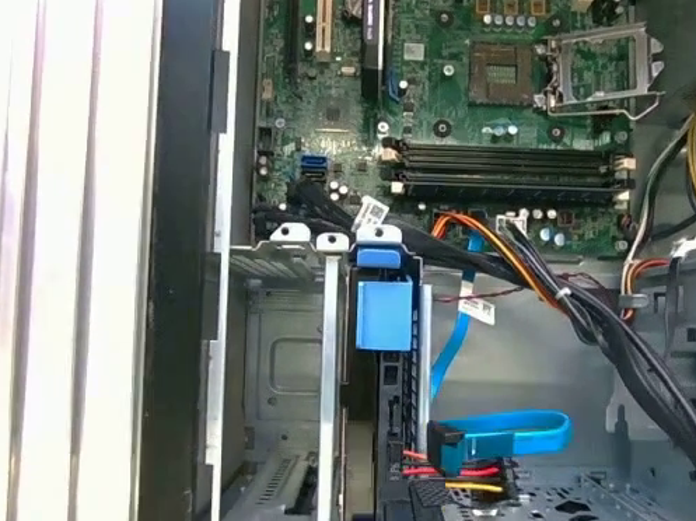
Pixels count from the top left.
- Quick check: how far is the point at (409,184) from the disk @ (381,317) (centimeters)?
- 14.3 centimeters
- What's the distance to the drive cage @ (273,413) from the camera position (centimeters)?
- 35.9 centimeters
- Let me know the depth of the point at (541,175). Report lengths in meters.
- 0.356 meters
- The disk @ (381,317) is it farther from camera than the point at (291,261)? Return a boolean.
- false
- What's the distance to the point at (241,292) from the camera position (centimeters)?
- 34.8 centimeters
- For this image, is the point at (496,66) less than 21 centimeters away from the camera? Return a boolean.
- false
